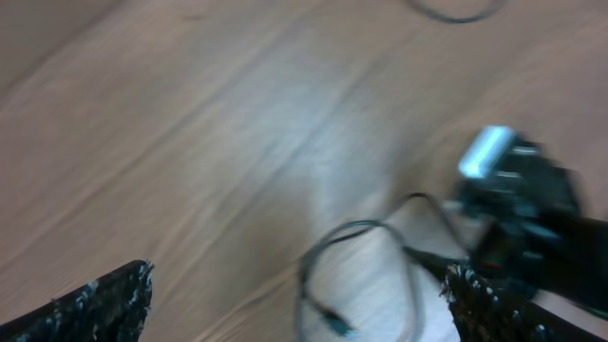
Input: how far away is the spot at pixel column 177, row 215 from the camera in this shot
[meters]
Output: Around 0.36 meters.
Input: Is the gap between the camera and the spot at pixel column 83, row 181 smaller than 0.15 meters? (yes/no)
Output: No.
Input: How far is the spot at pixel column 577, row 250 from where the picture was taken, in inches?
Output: Around 7 inches.
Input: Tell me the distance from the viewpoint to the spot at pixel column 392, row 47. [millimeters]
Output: Around 380 millimeters.
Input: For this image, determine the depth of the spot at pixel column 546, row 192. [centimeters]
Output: Around 20 centimeters.
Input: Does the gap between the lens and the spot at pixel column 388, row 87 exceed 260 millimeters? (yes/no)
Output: Yes.
